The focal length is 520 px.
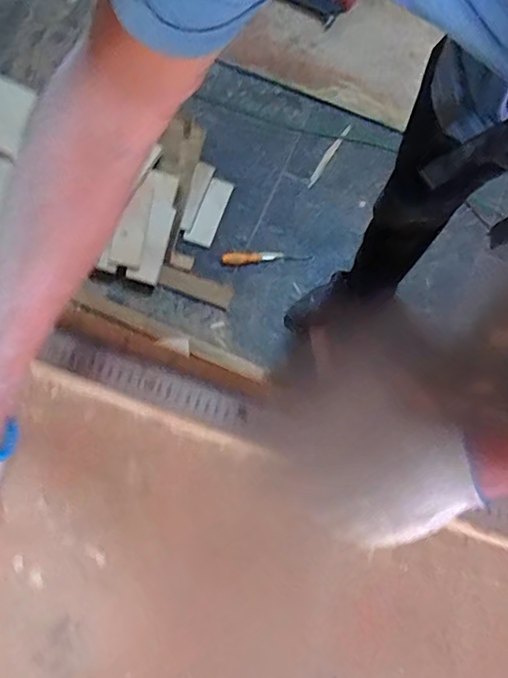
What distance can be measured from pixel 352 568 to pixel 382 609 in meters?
0.05

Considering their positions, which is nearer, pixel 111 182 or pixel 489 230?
pixel 111 182

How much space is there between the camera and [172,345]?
138.8cm

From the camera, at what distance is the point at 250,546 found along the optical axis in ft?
1.73

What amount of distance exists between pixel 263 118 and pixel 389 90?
371 millimetres

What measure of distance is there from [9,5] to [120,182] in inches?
60.17

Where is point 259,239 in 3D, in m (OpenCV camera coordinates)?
(0.014, -0.276, 1.440)

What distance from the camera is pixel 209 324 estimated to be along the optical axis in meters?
1.40

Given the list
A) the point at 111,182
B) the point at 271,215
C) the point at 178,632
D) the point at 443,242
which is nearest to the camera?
the point at 111,182

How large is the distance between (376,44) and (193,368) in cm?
102.6

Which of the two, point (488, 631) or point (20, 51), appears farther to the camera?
point (20, 51)

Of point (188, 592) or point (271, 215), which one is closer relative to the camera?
point (188, 592)

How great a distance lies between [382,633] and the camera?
50.5 cm

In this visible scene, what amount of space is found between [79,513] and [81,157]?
1.187ft

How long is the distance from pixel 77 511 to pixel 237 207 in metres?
1.06

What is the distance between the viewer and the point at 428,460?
1.492 ft

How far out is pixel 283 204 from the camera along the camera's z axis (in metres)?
1.45

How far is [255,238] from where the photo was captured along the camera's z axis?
4.728 ft

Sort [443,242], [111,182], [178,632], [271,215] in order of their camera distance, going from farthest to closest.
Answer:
[271,215] > [443,242] > [178,632] > [111,182]

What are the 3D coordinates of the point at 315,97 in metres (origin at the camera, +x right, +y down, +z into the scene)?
(0.171, -0.678, 1.452)

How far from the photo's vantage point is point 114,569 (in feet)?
1.71

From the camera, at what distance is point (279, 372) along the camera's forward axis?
54.15 inches

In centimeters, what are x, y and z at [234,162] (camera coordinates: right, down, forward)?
(-5.5, -48.7, 143.0)
